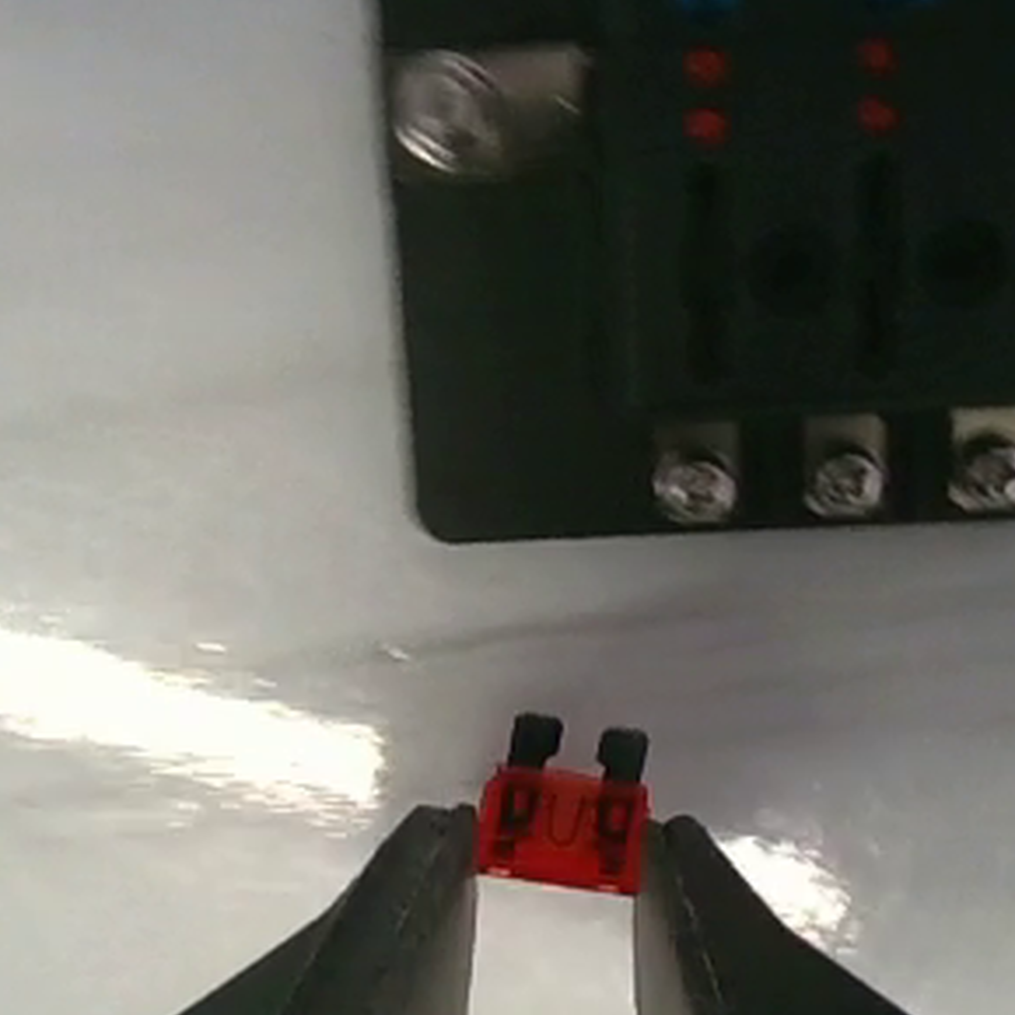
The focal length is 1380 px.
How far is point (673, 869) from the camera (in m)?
0.123
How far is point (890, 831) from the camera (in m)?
0.162
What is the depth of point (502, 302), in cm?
13.7
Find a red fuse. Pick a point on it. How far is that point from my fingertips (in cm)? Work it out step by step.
Where the fingertips would meet: at (527, 844), depth ≈ 14.9 cm
Red fuse: at (565, 827), depth ≈ 14.8 cm
Forward = object depth - fingertip depth = 14.8 - 14.9 = -0.1 cm
Right of the fingertips ≈ 0.4 cm
Down from the fingertips ≈ -0.2 cm
Total distance = √(forward² + right² + down²) = √((-0.1)² + 0.4² + (-0.2)²) = 0.5 cm
